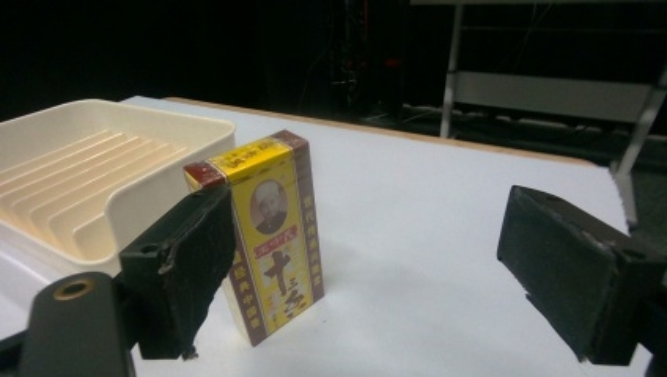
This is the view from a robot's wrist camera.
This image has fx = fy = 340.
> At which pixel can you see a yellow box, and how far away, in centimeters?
[271, 236], 18.4 cm
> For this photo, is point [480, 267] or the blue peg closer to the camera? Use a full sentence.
I can't spot any blue peg.
